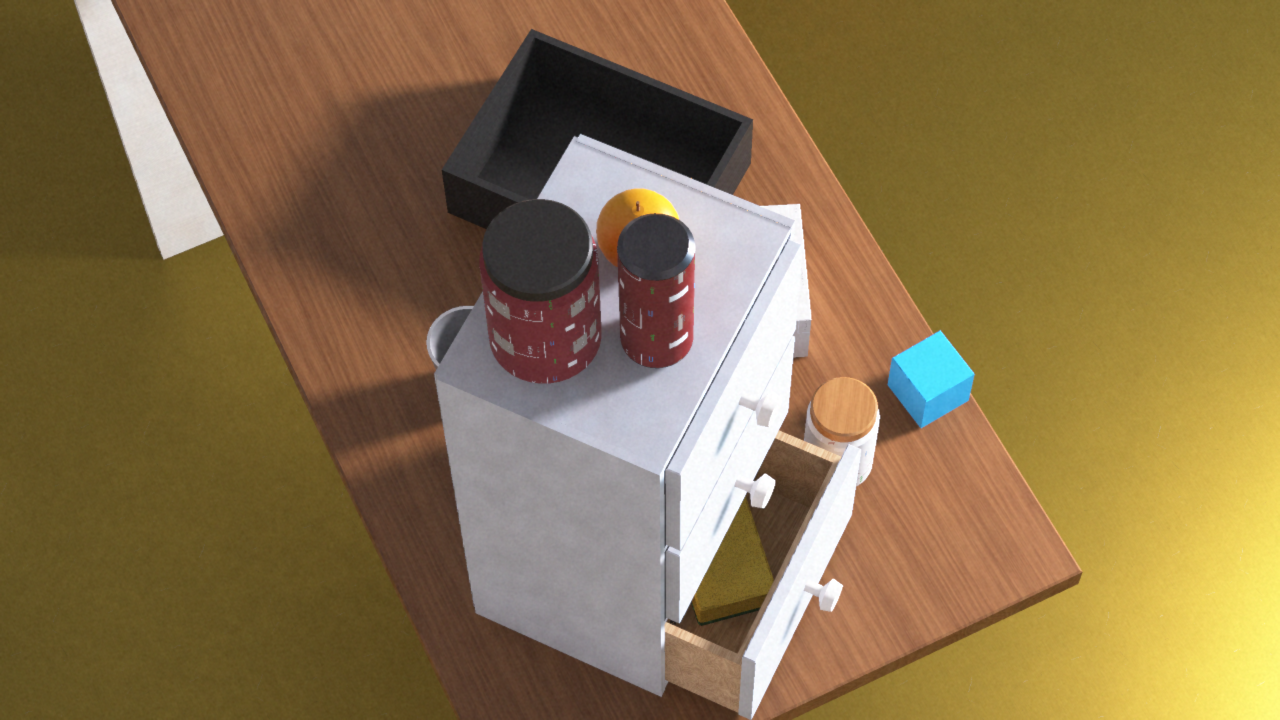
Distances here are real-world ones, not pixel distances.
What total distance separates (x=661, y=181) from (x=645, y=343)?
6.51 inches

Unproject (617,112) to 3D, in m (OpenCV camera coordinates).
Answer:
(-0.022, -0.238, 2.458)

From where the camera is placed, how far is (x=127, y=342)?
3.388 metres

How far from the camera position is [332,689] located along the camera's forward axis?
315.2 cm

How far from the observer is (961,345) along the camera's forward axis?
132.81 inches

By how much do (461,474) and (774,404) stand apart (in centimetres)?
25.4

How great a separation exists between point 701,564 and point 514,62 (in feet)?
1.964

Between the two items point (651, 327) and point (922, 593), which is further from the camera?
point (922, 593)

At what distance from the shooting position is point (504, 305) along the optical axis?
1.743m

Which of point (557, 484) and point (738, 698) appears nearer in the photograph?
point (557, 484)

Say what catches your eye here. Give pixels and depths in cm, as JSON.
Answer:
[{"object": "can", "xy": [656, 289], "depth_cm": 173.6}]

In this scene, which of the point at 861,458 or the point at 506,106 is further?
the point at 506,106

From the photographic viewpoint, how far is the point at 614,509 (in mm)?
1886

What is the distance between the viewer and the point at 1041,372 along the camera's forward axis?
3353 mm

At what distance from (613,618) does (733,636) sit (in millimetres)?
159

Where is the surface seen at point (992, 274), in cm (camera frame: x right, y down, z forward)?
(47.3, -11.5, 342.5)

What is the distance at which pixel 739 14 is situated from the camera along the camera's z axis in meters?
3.633

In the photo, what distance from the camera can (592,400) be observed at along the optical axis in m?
1.828
